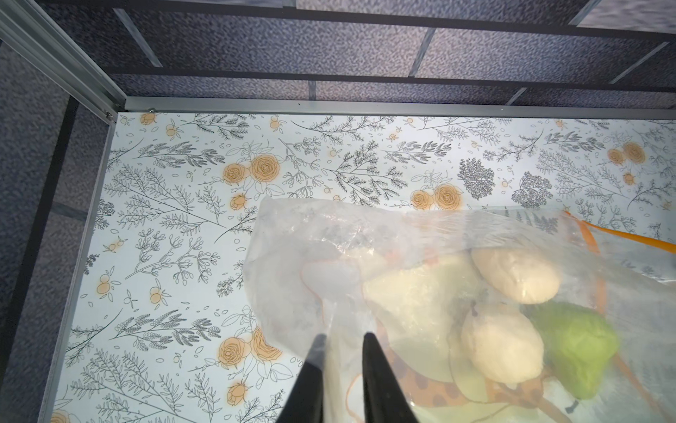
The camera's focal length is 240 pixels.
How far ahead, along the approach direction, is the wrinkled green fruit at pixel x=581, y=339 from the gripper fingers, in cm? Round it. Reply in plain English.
The forward distance from the fingertips along the gripper's axis to the wrinkled green fruit at pixel x=581, y=339 is 9 centimeters.

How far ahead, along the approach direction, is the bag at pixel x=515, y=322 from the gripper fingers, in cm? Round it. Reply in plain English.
The forward distance from the fingertips along the gripper's axis to the bag at pixel x=515, y=322 is 9 centimeters.

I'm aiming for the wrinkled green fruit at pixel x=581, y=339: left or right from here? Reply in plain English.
Horizontally, the wrinkled green fruit at pixel x=581, y=339 is offset from the gripper to the right.

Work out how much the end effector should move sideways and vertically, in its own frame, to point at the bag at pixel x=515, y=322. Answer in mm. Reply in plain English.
In gripper coordinates, pointing the fingers straight at the bag at pixel x=515, y=322 calls for a shift of 160 millimeters right and 98 millimeters down.

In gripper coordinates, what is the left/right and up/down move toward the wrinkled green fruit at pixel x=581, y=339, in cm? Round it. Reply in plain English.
Aligning the claw with the wrinkled green fruit at pixel x=581, y=339 in the tool frame takes 23 centimeters right and 12 centimeters down.

